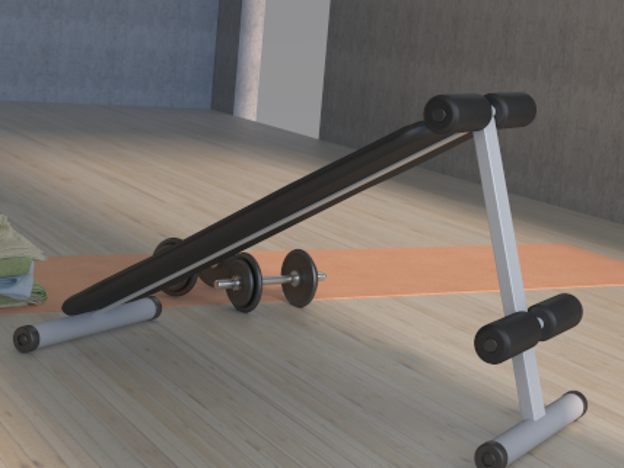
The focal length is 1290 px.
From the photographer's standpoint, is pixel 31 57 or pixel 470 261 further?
pixel 31 57

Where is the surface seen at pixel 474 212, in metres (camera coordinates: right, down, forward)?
(0.77, -0.10, 6.09)

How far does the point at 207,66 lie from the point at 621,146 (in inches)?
196

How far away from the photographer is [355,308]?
3.98 m

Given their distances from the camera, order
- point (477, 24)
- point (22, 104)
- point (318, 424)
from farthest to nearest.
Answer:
point (22, 104)
point (477, 24)
point (318, 424)

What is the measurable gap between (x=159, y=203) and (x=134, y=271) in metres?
2.52

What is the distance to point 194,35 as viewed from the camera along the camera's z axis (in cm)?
1026

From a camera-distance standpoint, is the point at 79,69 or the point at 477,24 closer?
the point at 477,24

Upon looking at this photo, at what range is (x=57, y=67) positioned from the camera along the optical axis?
983 cm

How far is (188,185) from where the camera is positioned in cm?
621

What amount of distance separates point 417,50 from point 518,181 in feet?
4.21

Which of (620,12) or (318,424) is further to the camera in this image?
(620,12)

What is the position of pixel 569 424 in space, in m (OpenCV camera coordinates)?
(0.59, 0.44, 2.99)

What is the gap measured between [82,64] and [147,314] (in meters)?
6.60

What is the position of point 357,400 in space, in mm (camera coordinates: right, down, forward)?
(110, 385, 3074)

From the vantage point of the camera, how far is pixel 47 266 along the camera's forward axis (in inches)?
167

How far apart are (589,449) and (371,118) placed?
216 inches

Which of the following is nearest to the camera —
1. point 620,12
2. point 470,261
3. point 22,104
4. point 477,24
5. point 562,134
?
point 470,261

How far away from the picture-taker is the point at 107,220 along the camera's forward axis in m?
5.14

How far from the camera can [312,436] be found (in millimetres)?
2802

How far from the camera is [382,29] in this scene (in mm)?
8028

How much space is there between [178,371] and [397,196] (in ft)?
10.9

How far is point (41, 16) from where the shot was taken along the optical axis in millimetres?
9697
